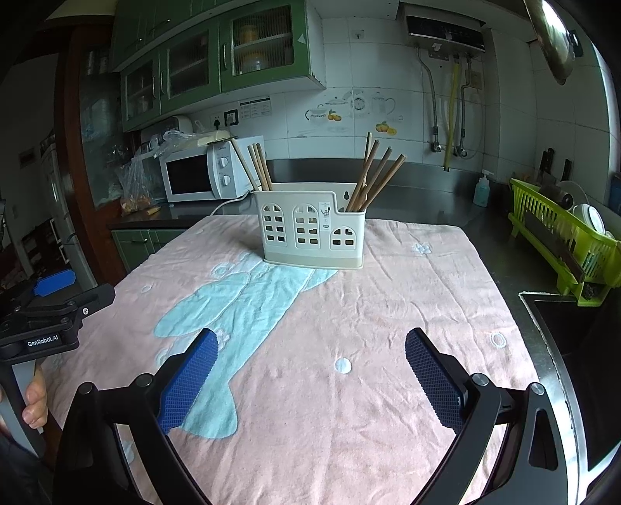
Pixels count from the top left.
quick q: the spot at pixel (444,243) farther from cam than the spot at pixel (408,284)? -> Yes.
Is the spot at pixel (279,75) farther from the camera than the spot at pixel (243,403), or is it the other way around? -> The spot at pixel (279,75).
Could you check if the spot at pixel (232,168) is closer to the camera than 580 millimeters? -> No.
